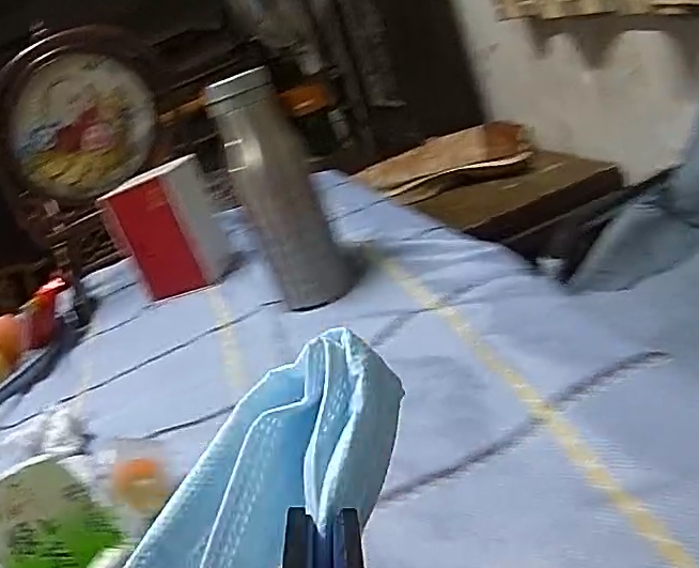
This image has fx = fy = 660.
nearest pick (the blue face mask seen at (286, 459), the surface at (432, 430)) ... blue face mask seen at (286, 459)
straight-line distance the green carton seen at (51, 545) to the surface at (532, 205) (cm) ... 128.9
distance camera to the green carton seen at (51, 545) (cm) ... 31.4
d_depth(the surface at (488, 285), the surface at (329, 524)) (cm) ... 36.2
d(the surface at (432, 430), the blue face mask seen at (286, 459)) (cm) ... 23.9
